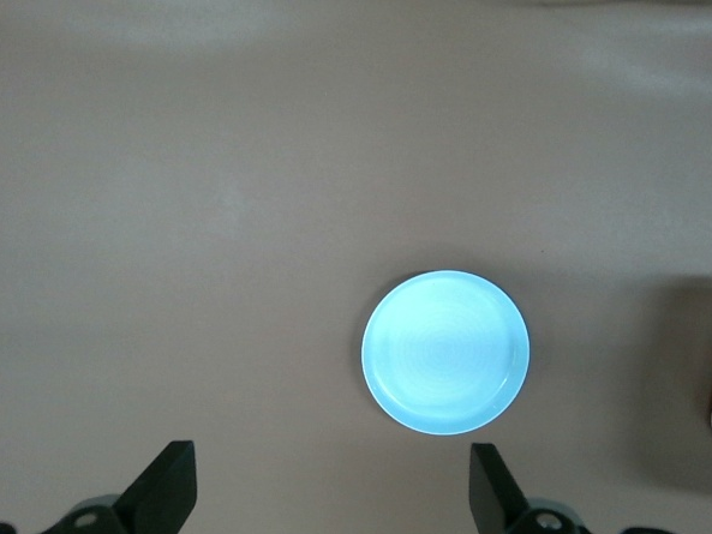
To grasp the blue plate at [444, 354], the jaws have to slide right.
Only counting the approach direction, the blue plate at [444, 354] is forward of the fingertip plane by 362 millimeters.
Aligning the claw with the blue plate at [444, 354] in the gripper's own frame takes 104 millimeters right and 39 millimeters down.
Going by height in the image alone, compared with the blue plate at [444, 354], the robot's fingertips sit lower.
